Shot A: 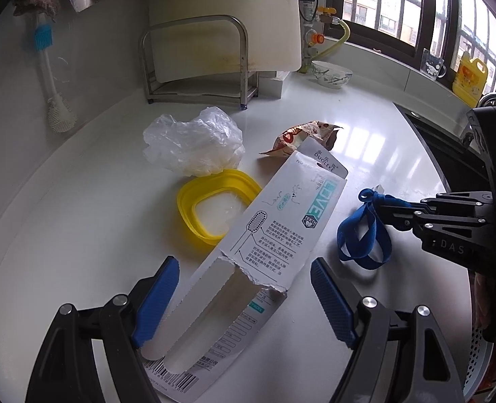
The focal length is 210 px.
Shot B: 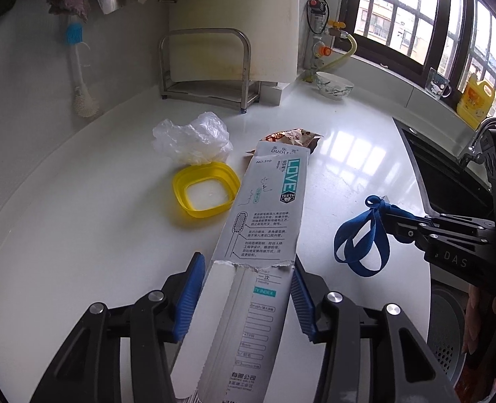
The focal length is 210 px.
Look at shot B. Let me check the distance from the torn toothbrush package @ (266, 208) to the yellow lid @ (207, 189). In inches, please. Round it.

About 5 inches.

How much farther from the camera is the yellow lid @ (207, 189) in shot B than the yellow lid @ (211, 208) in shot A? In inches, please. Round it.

2 inches.

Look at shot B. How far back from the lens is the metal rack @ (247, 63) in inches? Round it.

About 12 inches.

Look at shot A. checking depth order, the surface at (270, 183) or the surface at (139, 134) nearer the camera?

The surface at (270, 183).

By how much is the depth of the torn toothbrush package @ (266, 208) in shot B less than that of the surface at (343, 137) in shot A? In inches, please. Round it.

6 inches.

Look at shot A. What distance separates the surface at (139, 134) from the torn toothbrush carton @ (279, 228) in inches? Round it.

About 11 inches.

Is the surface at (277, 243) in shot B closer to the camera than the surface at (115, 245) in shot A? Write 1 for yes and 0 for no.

1

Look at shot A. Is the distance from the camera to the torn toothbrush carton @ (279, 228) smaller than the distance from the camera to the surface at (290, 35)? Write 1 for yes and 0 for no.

1

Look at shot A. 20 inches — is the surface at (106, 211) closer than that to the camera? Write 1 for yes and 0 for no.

1

